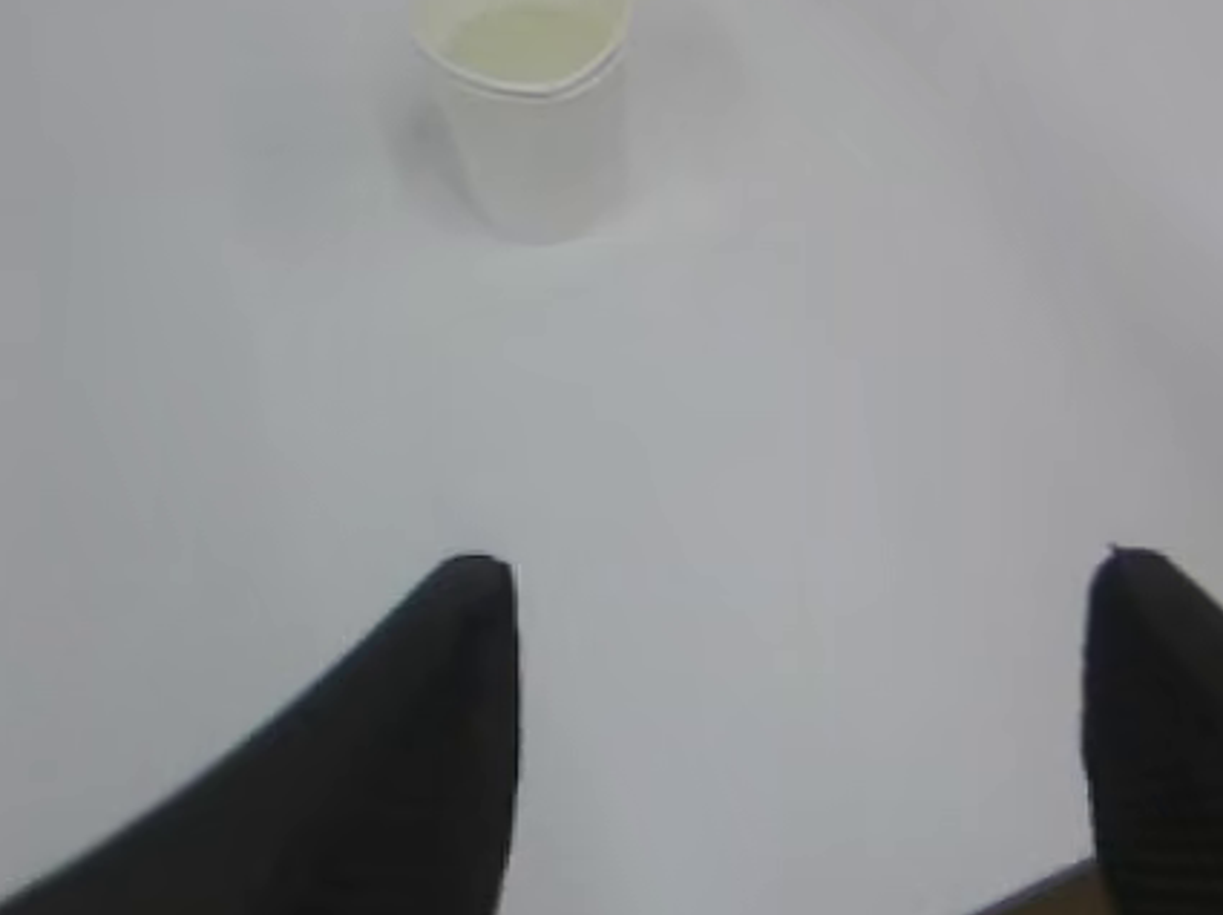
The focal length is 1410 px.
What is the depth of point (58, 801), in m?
0.365
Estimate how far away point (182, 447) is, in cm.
42.7
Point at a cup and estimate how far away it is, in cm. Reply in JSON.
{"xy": [525, 15], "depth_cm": 43.2}
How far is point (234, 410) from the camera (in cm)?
43.6
